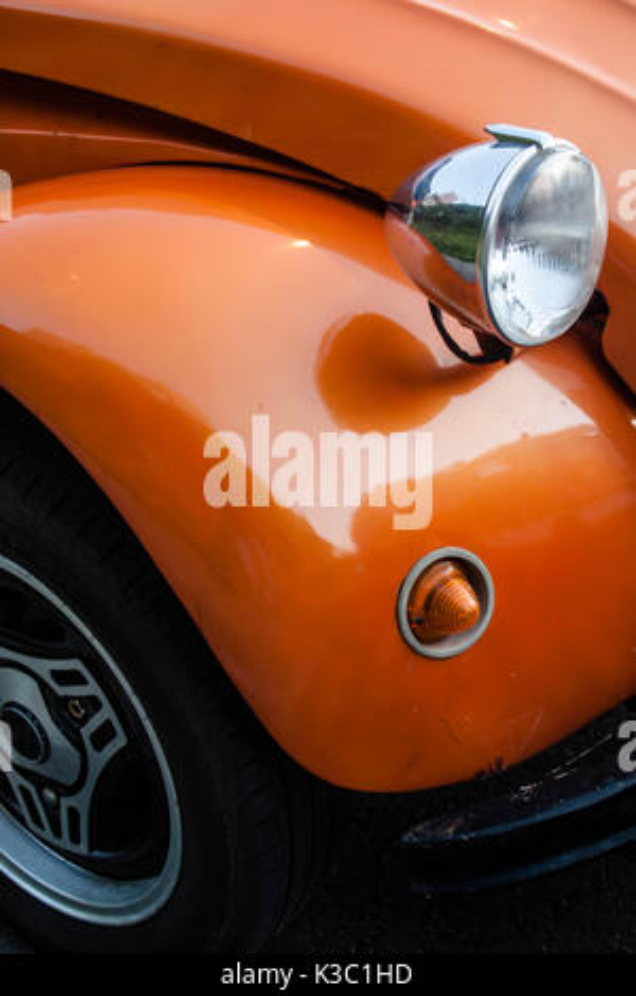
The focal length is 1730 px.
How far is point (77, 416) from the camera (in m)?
1.453
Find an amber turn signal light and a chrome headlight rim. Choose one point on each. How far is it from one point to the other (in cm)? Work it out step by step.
Amber turn signal light: at (446, 602), depth ≈ 141.9 cm
Chrome headlight rim: at (497, 208), depth ≈ 131.1 cm
Offset in the image plane ≈ 30.8 cm
Depth offset = 141.9 - 131.1 = 10.8 cm
Straight-line distance = √(offset in the image plane² + depth offset²) = √(30.8² + 10.8²) = 32.6 cm
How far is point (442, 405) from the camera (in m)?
1.453
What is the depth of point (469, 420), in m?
1.457
